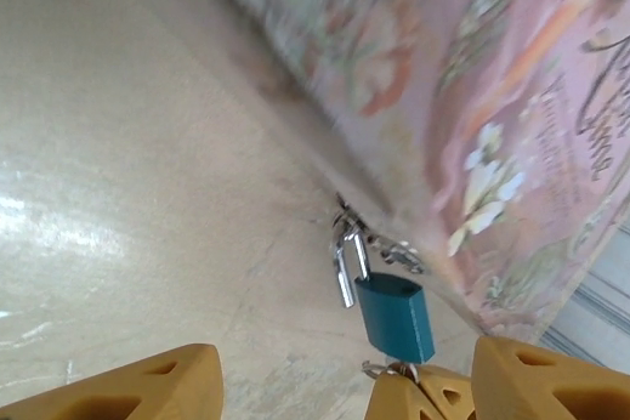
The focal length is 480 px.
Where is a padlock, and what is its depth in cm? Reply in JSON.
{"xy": [393, 304], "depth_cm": 14.5}
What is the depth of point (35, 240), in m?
0.142
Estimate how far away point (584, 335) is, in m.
0.643
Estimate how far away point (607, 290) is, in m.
0.641
